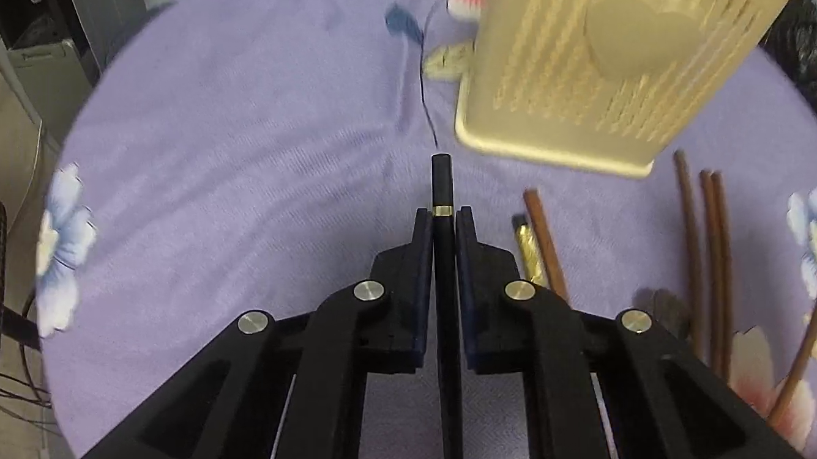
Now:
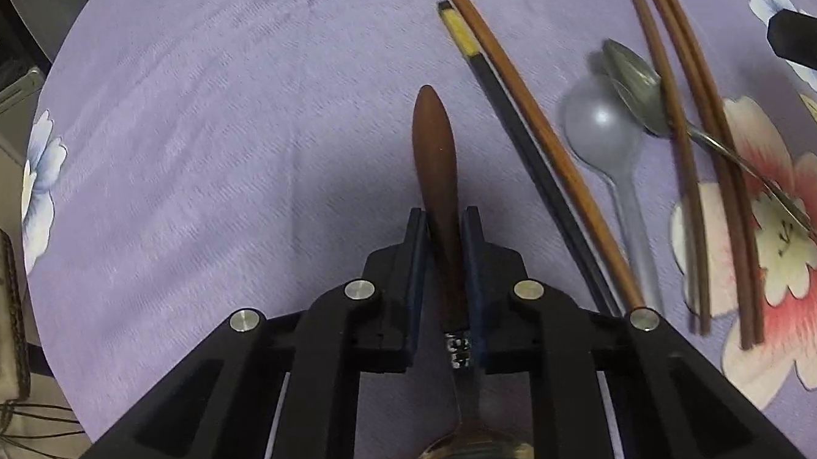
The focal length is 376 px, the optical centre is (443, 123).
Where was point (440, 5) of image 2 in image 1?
[516, 220]
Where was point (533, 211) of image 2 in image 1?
hidden
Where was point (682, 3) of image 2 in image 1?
[730, 223]
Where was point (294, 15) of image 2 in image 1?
[365, 186]
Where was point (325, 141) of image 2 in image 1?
hidden
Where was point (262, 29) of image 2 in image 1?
[330, 191]
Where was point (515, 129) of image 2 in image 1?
hidden
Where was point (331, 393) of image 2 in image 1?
on the gripper
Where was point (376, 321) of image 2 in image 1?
on the gripper
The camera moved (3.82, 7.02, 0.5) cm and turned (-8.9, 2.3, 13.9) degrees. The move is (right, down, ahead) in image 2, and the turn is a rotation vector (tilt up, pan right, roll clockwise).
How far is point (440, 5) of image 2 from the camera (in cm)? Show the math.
In image 1: (516, 220)
Lens distortion: small
With the camera's turn undone = (516, 220) rotated by (8.9, -2.3, -13.9) degrees = (513, 142)
Disparity in y = 142 - 5 = 137 px
Pixels from centre = 142 - 123 = 19 px
Depth = (focal length · move down - pixels from centre · move ahead) / disparity = (376 · 7.02 - 19 · 0.5) / 137 = (2639.52 - 9.5) / 137 = 2630.02 / 137 = 19.2 cm
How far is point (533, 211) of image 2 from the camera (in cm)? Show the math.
In image 1: hidden, so can't triangulate
Estimated depth ≈ 13.2 cm
